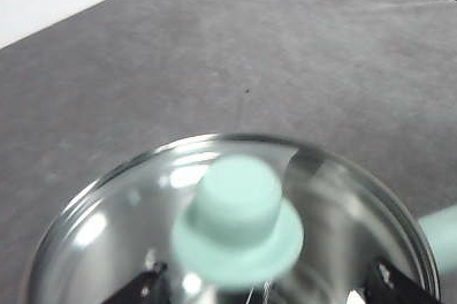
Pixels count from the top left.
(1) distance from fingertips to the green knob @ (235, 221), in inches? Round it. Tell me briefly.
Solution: Roughly 2 inches.
